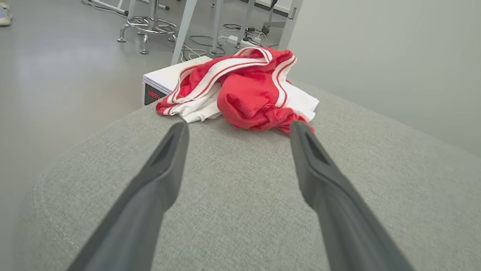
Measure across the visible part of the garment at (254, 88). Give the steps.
Real span: about 21.1 cm
Edges: (179, 80), (309, 94)
Apparent span = sqrt((309 - 179)^2 + (94 - 80)^2) = 131 px
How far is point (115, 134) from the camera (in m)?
0.328
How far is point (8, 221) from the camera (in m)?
0.567
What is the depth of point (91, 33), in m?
1.509
